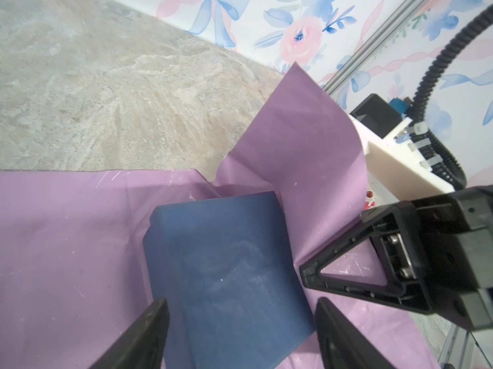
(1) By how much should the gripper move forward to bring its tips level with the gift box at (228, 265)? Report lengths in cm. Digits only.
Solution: 5.8
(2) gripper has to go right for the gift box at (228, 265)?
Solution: no
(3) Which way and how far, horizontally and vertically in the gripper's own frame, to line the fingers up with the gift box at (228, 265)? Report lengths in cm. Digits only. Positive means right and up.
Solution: [-1.3, -3.7]
